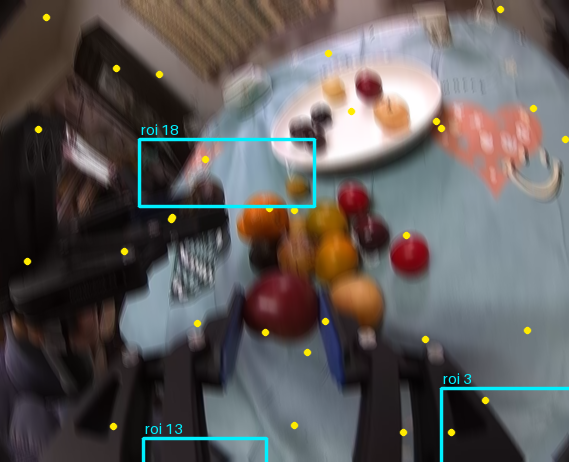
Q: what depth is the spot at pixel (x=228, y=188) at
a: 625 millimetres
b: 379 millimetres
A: b
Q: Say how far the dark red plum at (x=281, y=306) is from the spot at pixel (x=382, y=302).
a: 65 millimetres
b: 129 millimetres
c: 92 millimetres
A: c
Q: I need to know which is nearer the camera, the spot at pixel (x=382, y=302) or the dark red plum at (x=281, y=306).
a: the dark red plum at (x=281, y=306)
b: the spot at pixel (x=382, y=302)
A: a
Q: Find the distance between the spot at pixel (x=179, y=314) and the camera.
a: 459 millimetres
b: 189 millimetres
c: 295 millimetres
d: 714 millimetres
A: c
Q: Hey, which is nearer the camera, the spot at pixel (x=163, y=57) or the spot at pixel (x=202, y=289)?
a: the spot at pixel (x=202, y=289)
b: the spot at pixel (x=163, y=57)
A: a
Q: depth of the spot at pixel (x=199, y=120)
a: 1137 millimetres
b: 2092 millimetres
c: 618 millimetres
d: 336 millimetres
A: a
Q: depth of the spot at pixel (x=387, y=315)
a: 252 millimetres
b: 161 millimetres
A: b
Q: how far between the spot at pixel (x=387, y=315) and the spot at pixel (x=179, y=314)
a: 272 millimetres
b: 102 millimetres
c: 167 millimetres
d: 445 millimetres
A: a
